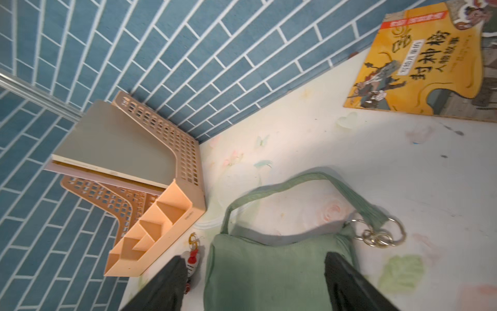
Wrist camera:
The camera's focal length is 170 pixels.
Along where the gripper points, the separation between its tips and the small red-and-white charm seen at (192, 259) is 7.5 in.
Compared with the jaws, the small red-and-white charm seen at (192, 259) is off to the left.
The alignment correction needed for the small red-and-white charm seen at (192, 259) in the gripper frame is 5.1 in left and 10.3 in down.
